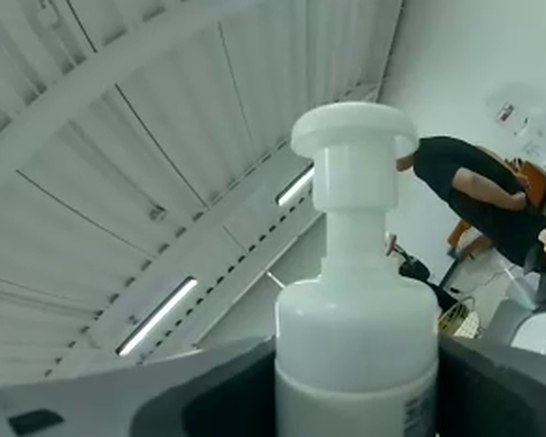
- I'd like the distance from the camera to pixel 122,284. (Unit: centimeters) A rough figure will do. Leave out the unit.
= 278
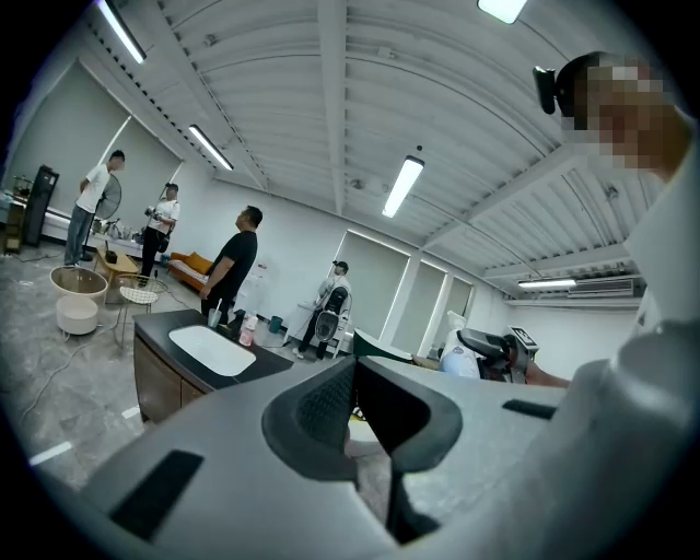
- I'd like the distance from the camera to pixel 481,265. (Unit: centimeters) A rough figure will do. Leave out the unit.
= 316
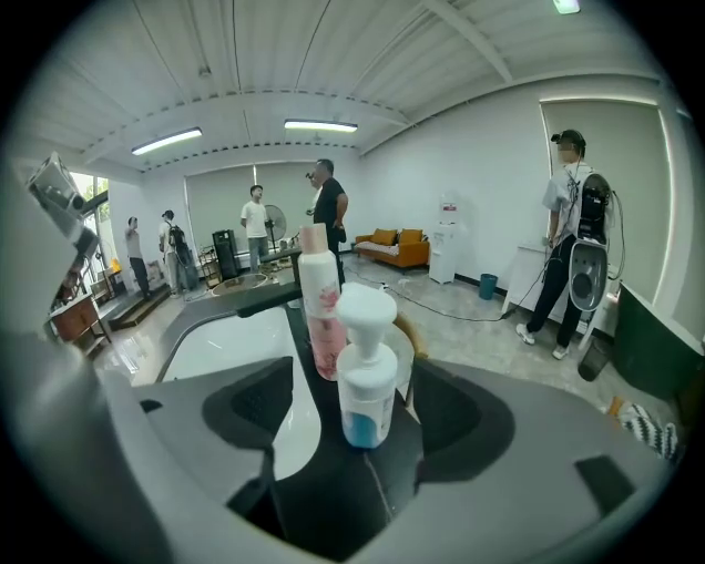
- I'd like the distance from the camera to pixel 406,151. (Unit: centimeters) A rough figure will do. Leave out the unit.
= 260
